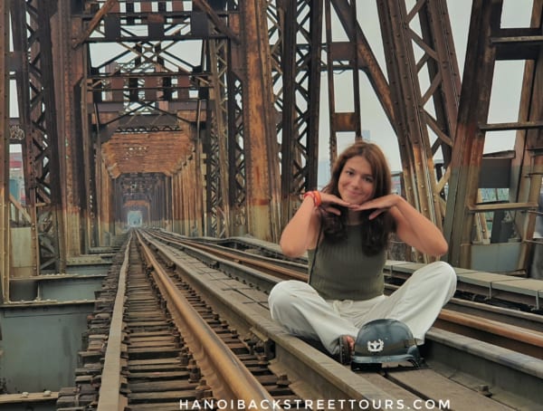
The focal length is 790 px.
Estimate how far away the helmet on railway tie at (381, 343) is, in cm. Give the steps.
Edges: (351, 355), (420, 355)
True size ~ 31.6 cm
Apparent size = 420 - 351 = 69 px
Depth = focal length * true size / apparent size = 790 * 31.6 / 69 = 361.8 cm
